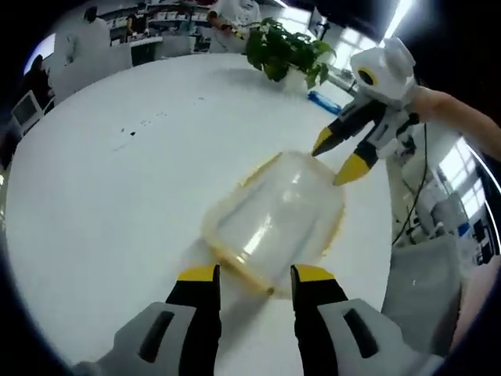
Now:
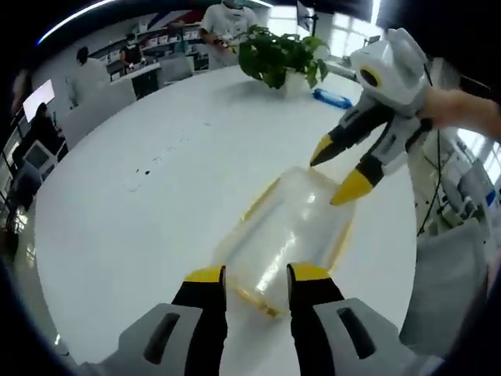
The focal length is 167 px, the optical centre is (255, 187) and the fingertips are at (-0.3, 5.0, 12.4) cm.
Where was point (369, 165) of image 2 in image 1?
[365, 150]
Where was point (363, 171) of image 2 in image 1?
[360, 154]
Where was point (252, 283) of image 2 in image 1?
[241, 256]
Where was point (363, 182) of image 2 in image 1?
[361, 164]
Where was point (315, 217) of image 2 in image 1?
[308, 201]
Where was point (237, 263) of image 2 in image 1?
[227, 233]
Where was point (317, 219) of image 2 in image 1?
[310, 201]
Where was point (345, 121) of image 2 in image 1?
[343, 116]
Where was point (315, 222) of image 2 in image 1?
[308, 203]
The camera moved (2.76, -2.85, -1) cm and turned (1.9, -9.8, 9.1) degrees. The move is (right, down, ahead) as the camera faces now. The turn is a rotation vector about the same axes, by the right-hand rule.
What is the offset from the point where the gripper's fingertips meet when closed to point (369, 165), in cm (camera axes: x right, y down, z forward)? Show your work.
Same point in image 1: (365, 150)
Lens distortion: too large to triangulate
Depth ≈ 13.2 cm
Right of the camera ≈ 10.9 cm
Down from the camera ≈ -2.1 cm
Offset = (right, down, depth) - fingertips = (10.9, -2.1, 13.2) - (-0.3, 5.0, 12.4) = (11.2, -7.1, 0.8) cm
Between the fingers? no
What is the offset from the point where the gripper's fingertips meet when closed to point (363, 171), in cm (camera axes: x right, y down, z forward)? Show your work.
Same point in image 1: (360, 154)
Lens distortion: too large to triangulate
Depth ≈ 13.6 cm
Right of the camera ≈ 10.5 cm
Down from the camera ≈ -1.6 cm
Offset = (right, down, depth) - fingertips = (10.5, -1.6, 13.6) - (-0.3, 5.0, 12.4) = (10.8, -6.6, 1.2) cm
Between the fingers? no
